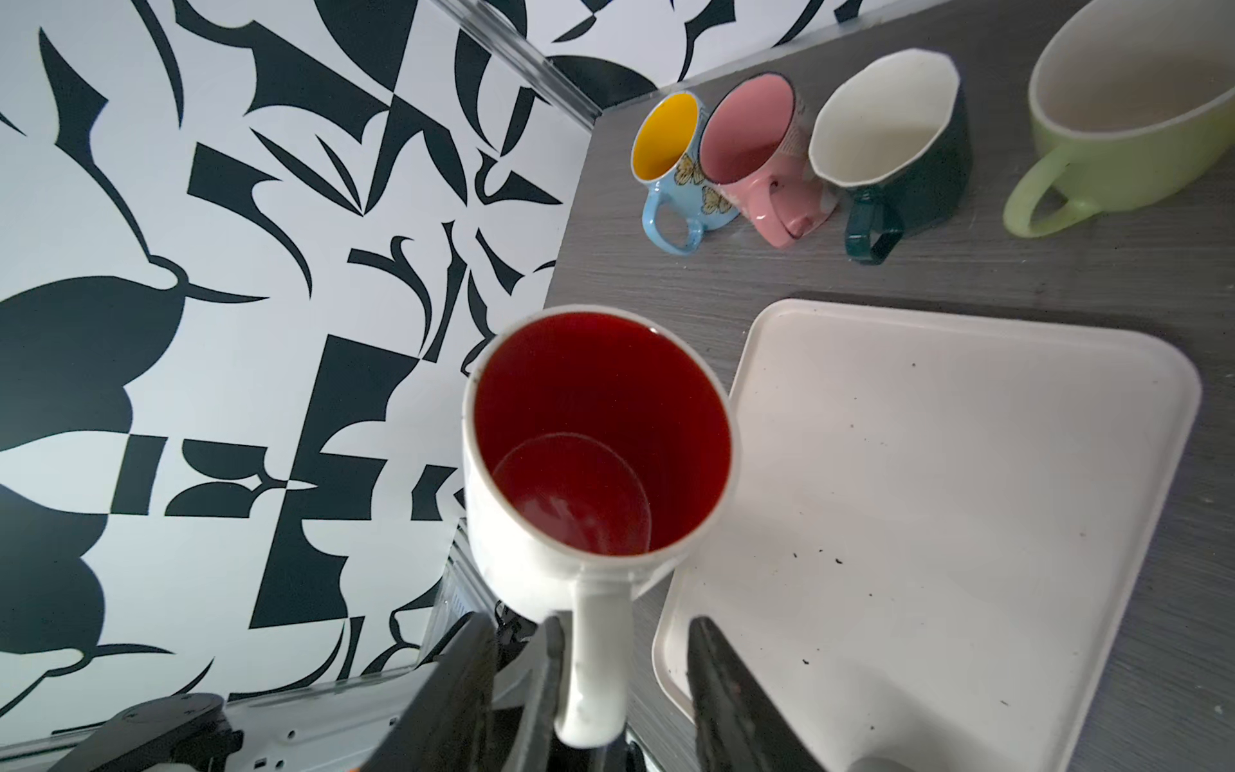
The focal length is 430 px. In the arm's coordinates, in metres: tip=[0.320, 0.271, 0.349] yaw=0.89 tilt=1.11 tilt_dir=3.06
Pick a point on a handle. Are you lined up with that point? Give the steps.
Handle: at (595, 668)
Spot straight below the gripper: (620, 632)
Error right in the picture: about -0.007 m
Error up in the picture: about -0.007 m
Picture right, in the arm's axes = (cos(yaw), sin(yaw)) = (cos(0.89), sin(0.89)) = (0.629, 0.777)
Picture up, in the arm's axes = (-sin(yaw), cos(yaw)) = (-0.777, 0.629)
Move = error right * picture right + error up * picture up = -0.007 * (0.629, 0.777) + (-0.007) * (-0.777, 0.629) = (0.001, -0.010) m
New position = tip + move = (0.320, 0.271) + (0.001, -0.010) = (0.321, 0.261) m
Distance to move = sqrt(0.001^2 + (-0.010)^2) = 0.010 m
Lined up (within 0.02 m)? 0.010 < 0.02, so yes
